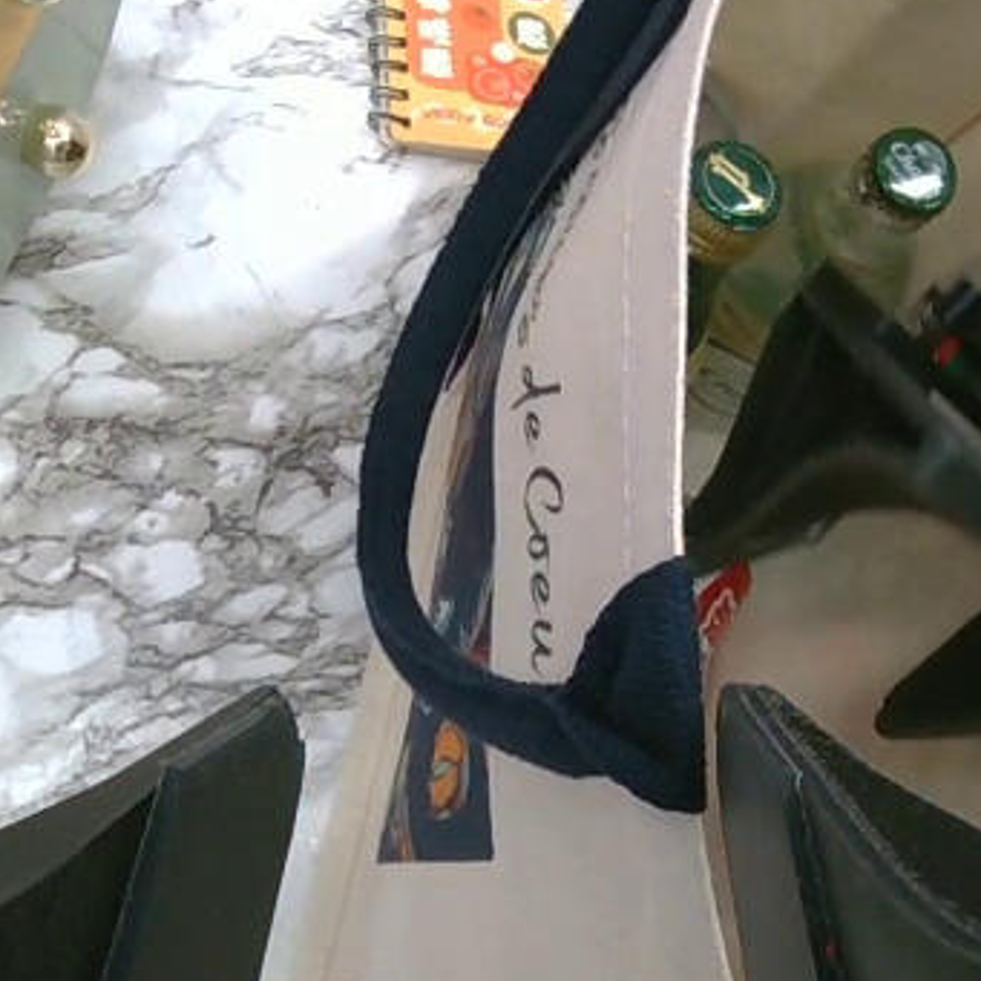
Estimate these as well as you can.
Where does the small orange spiral notebook seen at (x=464, y=7) sit laterally compared with the fingertips? Answer in inches. Digits only. Count right as positive. -1.2
How far into the scene is the small orange spiral notebook seen at (x=464, y=7), counting from the camera? Answer in inches. Digits only. 18.8
